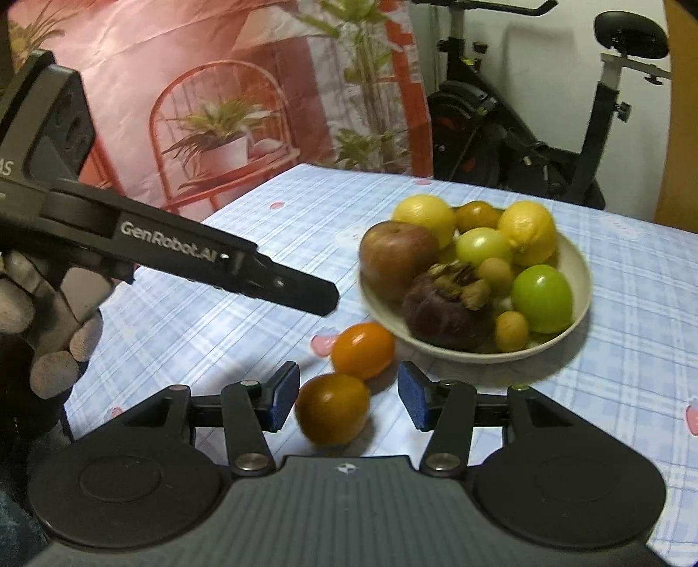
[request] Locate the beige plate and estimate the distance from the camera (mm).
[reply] (580, 266), 211 millimeters
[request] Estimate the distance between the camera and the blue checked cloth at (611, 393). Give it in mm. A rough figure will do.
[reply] Depth: 148 millimeters.
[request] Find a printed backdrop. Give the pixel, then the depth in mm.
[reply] (240, 109), 777 millimeters
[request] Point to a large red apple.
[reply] (395, 260)
